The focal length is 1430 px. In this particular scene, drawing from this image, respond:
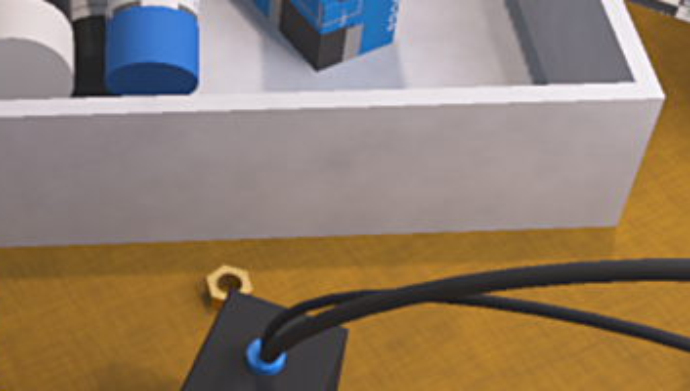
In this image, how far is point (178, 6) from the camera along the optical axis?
892mm

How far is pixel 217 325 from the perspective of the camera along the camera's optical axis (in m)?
0.760

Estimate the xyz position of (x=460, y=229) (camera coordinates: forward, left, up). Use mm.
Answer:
(958, -75, -22)

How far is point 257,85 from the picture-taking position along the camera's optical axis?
3.365 ft

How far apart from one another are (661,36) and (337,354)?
0.476 meters

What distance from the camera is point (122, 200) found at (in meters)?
0.888

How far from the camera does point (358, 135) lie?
875mm

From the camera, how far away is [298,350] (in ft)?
2.480

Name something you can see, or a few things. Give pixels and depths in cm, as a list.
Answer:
- nut [225, 280]: 90.1 cm

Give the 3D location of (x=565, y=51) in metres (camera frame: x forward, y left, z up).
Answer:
(1.018, -0.154, 0.101)

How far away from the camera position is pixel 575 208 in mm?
958

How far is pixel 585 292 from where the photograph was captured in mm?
937
